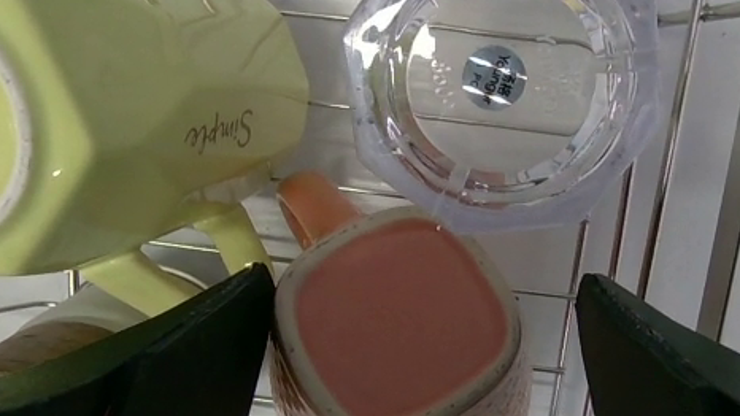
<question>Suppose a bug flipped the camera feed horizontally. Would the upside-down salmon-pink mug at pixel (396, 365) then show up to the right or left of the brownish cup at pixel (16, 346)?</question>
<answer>left</answer>
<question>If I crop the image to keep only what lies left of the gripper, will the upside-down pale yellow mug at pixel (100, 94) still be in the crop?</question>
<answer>yes</answer>
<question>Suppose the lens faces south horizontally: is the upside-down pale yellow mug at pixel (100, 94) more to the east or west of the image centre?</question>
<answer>east</answer>
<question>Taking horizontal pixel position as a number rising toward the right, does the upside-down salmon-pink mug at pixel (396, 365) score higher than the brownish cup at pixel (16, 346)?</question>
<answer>yes</answer>
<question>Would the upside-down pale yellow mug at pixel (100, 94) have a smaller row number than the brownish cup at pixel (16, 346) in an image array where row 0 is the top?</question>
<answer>yes</answer>
